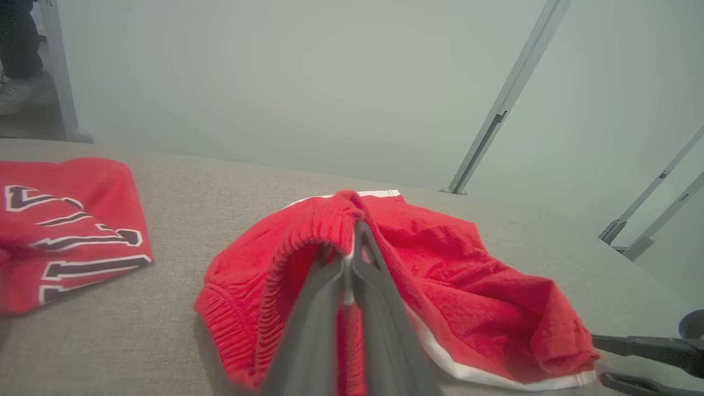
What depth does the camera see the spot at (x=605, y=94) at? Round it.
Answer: Around 73 centimeters.
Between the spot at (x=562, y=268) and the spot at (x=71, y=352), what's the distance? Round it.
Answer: Around 50 centimeters.
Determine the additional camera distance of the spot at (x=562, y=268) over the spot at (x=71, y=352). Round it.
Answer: Around 24 centimeters.
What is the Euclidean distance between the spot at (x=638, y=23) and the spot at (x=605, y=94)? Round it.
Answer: Around 18 centimeters.
